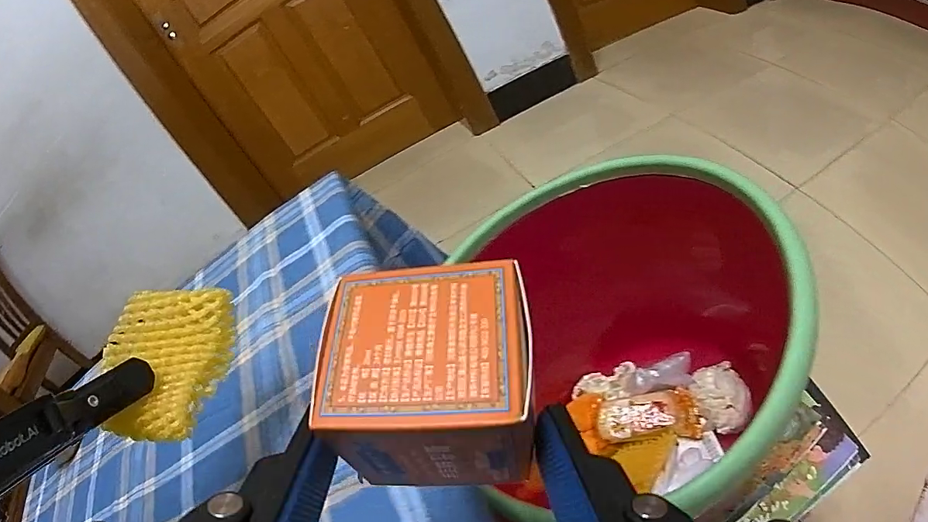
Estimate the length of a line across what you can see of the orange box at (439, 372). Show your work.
Actual span ≈ 4.8 cm
Opposite edges: (314, 375), (531, 371)
Span in the image = √((531 - 314)² + (375 - 371)²) = 217 px
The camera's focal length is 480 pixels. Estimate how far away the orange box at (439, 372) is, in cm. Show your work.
Depth = focal length · actual span / span in the image = 480 · 4.8 / 217 = 10.6 cm
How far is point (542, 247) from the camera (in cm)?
35.6
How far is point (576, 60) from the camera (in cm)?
153.8
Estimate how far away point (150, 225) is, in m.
1.532
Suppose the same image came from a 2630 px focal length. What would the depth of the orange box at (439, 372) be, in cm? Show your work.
Depth = focal length · actual span / span in the image = 2630 · 4.8 / 217 = 58.2 cm
